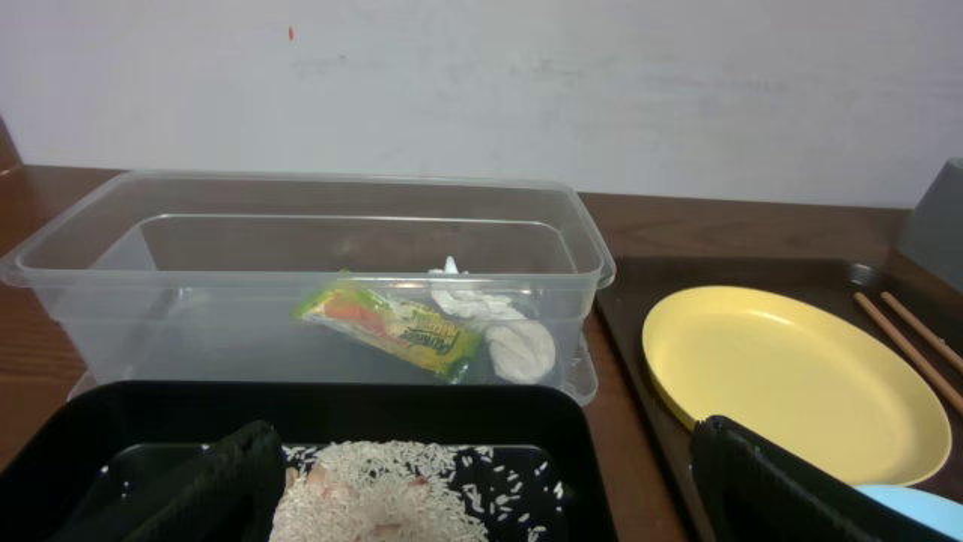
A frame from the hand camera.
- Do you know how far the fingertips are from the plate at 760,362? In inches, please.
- Something like 13.1 in.
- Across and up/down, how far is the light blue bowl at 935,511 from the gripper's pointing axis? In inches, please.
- Move the gripper 7.9 in right and 4.7 in down.
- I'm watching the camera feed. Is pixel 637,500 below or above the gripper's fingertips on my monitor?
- In the photo, pixel 637,500 is below the gripper's fingertips.
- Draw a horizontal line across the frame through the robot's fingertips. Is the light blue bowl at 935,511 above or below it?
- In the frame, the light blue bowl at 935,511 is below the robot's fingertips.
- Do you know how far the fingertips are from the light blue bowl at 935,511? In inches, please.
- Something like 9.7 in.
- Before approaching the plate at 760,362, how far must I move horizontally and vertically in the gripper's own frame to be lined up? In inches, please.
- To center the plate at 760,362 on the tool axis, the gripper moves 7.9 in right and 5.7 in down.
